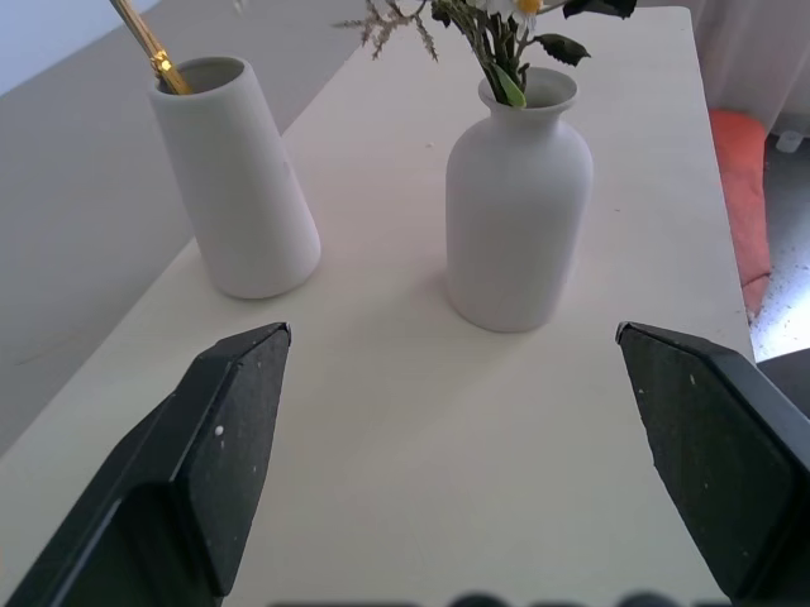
Q1. What is the true length of the taller cone vase near 237,176, not its size in pixels? I need it in inches.
A1. 5.8 inches.

Q2. How wide is the taller cone vase near 237,176, so I know how far to open the claw? I need it in inches.
A2. 2.6 inches.

Q3. From this vantage point, how far off is the taller cone vase near 237,176? I need it in inches.
A3. 11.0 inches.

